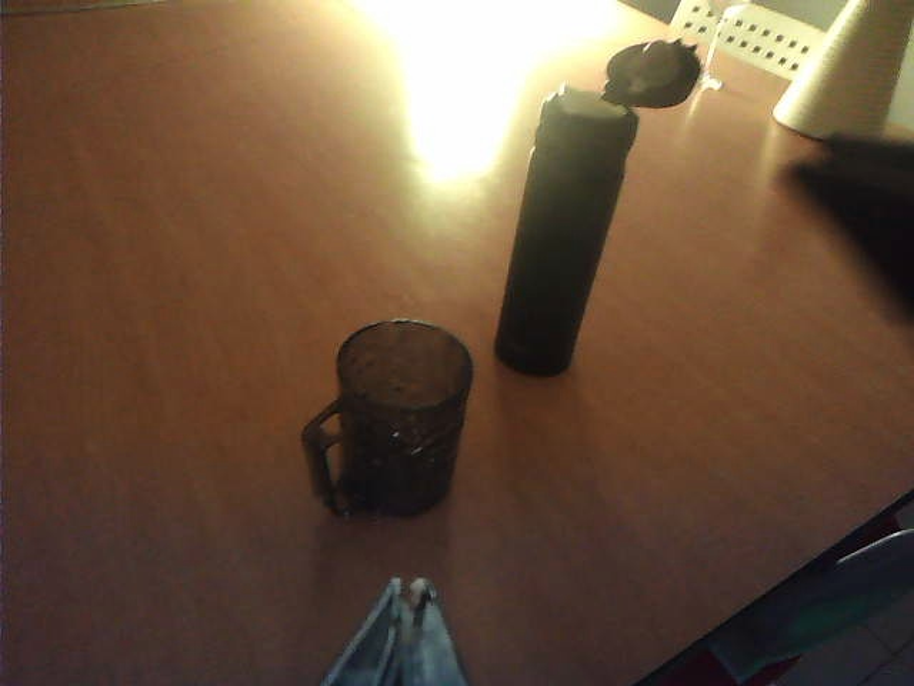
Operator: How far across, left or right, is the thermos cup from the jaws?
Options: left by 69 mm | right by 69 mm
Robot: right by 69 mm
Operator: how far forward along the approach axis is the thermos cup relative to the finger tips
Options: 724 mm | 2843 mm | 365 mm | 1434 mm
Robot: 365 mm
